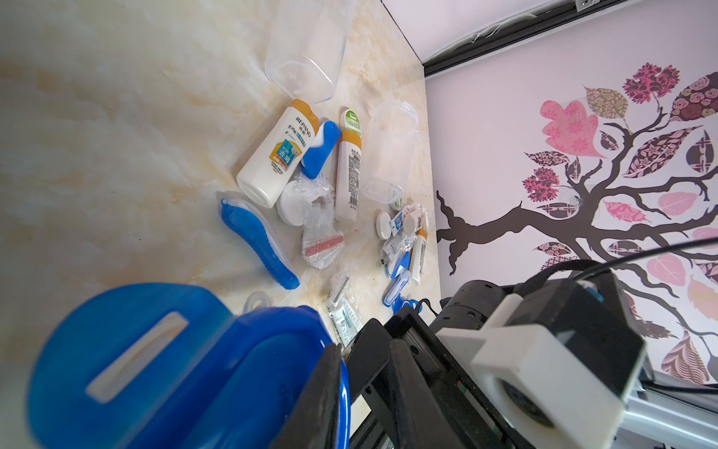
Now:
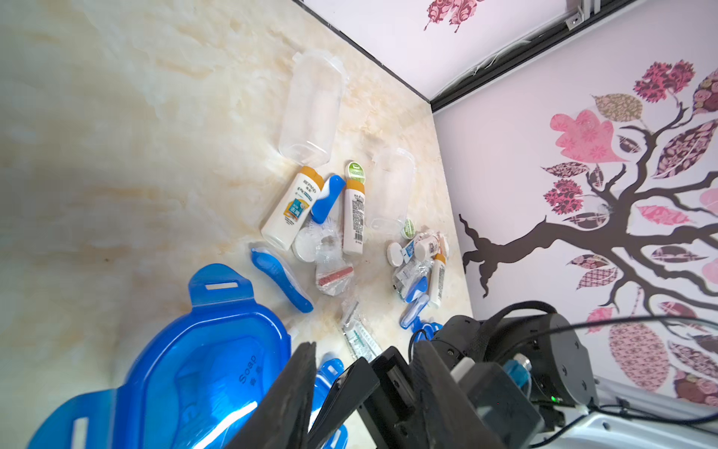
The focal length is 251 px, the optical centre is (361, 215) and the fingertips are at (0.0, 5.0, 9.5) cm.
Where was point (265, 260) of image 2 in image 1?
[241, 217]
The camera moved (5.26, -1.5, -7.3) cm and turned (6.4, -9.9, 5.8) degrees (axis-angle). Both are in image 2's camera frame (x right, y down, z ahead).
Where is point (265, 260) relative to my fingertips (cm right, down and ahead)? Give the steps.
In image 1: (241, 217)
Lens distortion: small
Corrected for the turn = (241, 217) rotated by (-6.4, 9.9, -5.8) degrees = (292, 254)
Disparity in x = 292 - 265 = 27 px
Pixels from centre = 292 - 361 = -69 px
Depth = (focal length × move right - pixels from centre × move ahead) / disparity = (251 × 5.26 - (-69) × (-7.3)) / 27 = (1320.26 - 503.7) / 27 = 816.56 / 27 = 30.2 cm
Right of the camera ≈ -11.6 cm
Down from the camera ≈ 5.0 cm
Offset = (right, down, depth) - fingertips = (-11.6, 5.0, 30.2) - (0.0, 5.0, 9.5) = (-11.6, 0.0, 20.7) cm
If I closed now, would that point be between the fingertips? no
